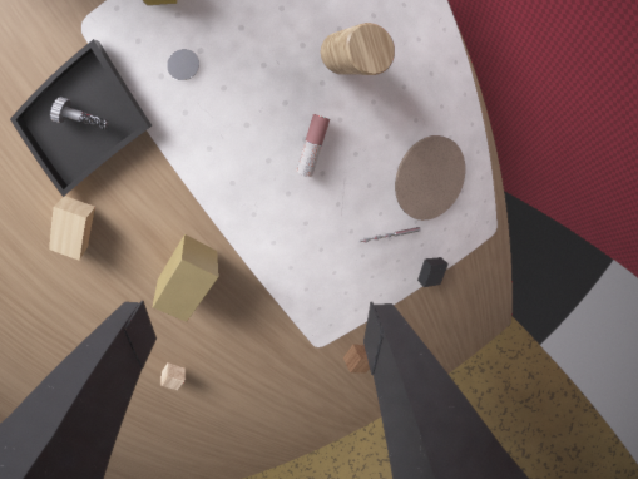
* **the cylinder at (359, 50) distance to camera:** 17 centimetres.
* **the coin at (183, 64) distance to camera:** 18 centimetres.
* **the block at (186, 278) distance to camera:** 23 centimetres.
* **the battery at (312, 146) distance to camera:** 24 centimetres.
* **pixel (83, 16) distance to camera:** 14 centimetres.
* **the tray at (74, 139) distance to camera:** 18 centimetres.
